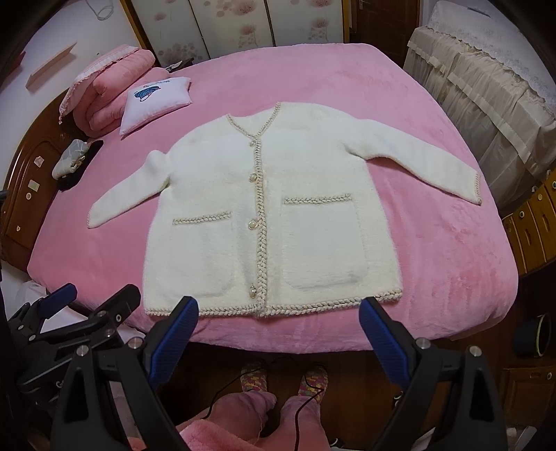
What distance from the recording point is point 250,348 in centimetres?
37.2

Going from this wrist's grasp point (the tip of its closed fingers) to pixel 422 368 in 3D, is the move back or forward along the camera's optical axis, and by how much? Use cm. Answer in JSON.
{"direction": "back", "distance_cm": 7.2}

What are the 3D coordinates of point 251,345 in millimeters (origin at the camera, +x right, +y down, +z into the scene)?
(-54, 204, 368)

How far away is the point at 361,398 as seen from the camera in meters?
0.647

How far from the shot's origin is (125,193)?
0.554 m

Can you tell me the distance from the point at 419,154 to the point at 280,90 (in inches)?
22.17

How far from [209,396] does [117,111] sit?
5.265 ft

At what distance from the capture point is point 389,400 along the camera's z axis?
619 millimetres

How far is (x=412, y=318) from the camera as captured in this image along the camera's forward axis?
0.315 metres

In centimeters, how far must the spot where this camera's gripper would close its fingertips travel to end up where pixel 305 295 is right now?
23.4

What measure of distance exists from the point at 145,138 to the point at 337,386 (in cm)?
131.0

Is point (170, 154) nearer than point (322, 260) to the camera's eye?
No

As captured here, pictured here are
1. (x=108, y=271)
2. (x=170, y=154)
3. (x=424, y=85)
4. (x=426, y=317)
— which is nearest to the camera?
(x=426, y=317)

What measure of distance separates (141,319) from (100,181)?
680 mm

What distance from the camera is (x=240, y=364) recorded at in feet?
2.616

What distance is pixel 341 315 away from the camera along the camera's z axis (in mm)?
339

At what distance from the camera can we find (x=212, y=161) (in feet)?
1.749

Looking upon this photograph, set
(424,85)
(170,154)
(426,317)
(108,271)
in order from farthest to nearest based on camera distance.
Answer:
(424,85) > (170,154) > (108,271) > (426,317)

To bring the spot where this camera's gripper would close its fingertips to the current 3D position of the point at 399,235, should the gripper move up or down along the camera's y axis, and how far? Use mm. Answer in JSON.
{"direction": "up", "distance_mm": 42}

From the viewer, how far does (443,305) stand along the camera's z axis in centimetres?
30.6

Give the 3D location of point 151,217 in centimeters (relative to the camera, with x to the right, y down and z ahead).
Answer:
(-34.1, -5.6, 49.5)

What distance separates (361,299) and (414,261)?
133 millimetres

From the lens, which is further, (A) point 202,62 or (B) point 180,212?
(A) point 202,62

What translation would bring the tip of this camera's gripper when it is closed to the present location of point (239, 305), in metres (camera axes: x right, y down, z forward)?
(-0.073, 0.083, 0.232)

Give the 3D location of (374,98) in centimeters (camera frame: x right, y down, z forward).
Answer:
(34.4, -50.6, 59.4)

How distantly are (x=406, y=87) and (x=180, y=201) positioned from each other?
38.03 inches
